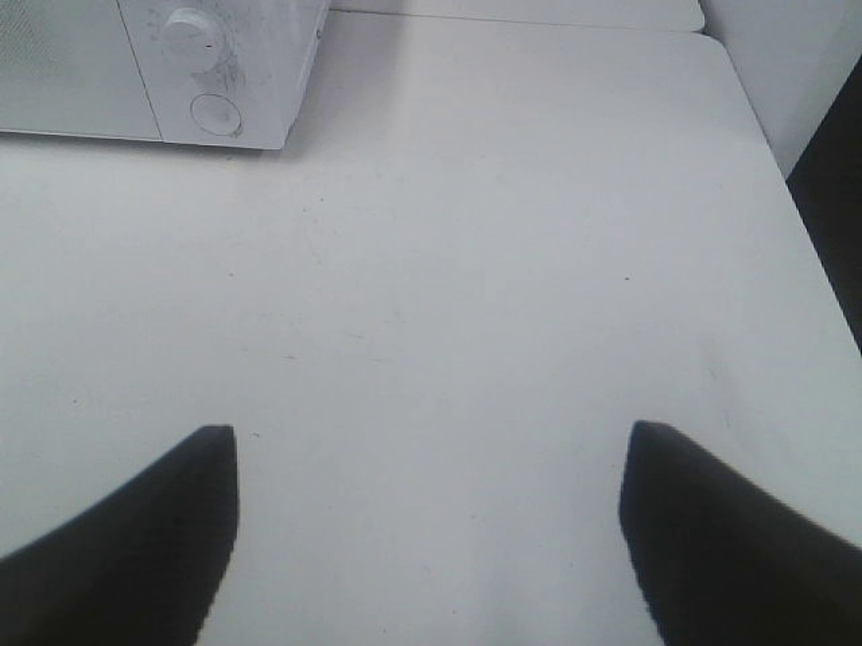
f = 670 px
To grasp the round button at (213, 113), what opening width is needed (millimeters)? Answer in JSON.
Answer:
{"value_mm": 36}
